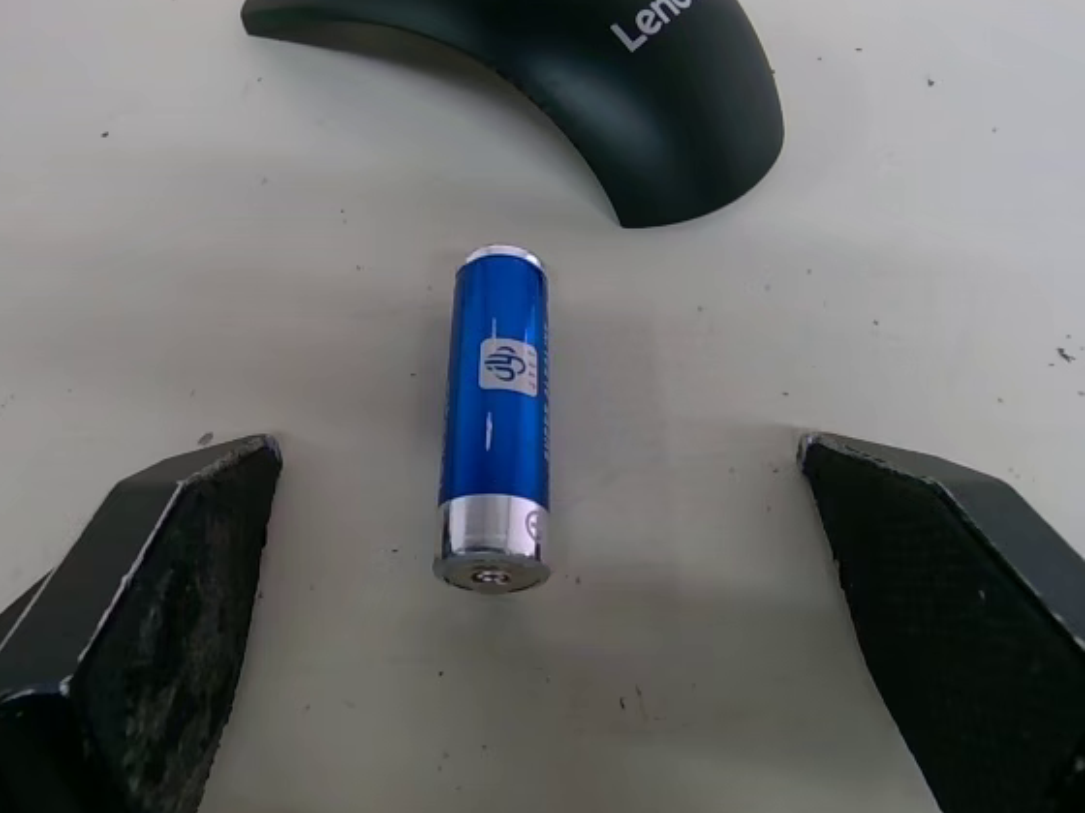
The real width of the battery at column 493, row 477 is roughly 0.5 inches.
